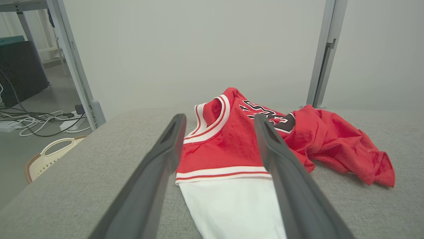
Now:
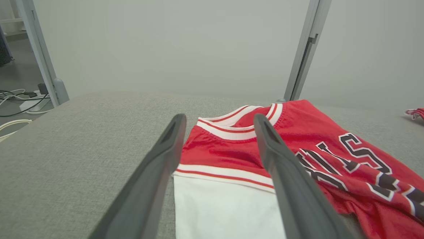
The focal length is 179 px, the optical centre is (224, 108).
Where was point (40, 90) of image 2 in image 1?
[77, 110]
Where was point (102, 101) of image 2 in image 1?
[141, 118]
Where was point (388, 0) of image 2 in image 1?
out of view
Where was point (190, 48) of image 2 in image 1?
[212, 63]
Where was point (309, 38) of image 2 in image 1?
[327, 43]
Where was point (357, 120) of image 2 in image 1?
[385, 122]
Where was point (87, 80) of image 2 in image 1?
[120, 99]
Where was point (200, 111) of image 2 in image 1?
hidden
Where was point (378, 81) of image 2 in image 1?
[403, 80]
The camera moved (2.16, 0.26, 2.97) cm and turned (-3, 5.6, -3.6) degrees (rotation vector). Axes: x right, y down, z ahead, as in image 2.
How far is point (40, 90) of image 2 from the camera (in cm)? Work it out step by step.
In image 1: (77, 110)
Lens distortion: too large to triangulate
Depth ≈ 102.3 cm
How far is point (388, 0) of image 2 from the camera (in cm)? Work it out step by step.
In image 1: out of view, so can't triangulate
Depth ≈ 54.5 cm
